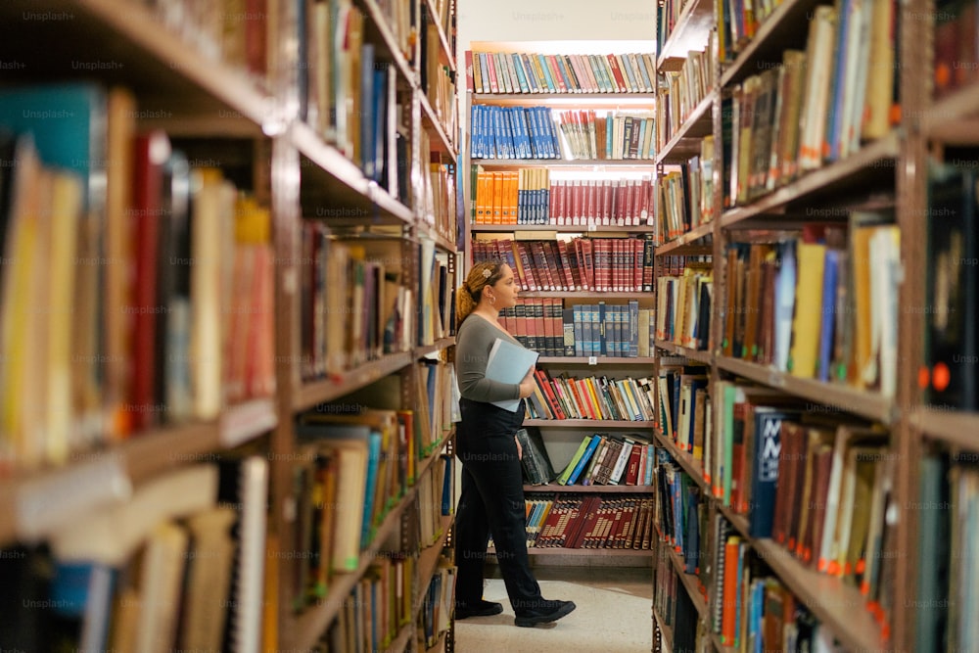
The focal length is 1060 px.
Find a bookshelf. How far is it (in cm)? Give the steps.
Location: (562, 226)
Endpoints: (542, 42), (601, 555)
Apparent size = √((601 - 542)² + (555 - 42)²) = 516 px
Actual size ≈ 228.6 cm
Distance = focal length × actual size / apparent size = 1060 × 228.6 / 516 = 469.6 cm
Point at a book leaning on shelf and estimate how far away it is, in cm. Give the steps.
Location: (535, 457)
Endpoints: (526, 428), (542, 485)
Apparent size = √((542 - 526)² + (485 - 428)²) = 59 px
Actual size ≈ 26.0 cm
Distance = focal length × actual size / apparent size = 1060 × 26.0 / 59 = 467.1 cm
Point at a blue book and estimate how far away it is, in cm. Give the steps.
Location: (827, 314)
Endpoints: (823, 382), (832, 250)
Apparent size = √((832 - 823)² + (382 - 250)²) = 132 px
Actual size ≈ 26.7 cm
Distance = focal length × actual size / apparent size = 1060 × 26.7 / 132 = 214.4 cm
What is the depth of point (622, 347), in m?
4.60
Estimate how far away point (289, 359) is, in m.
1.85
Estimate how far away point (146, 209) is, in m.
1.53
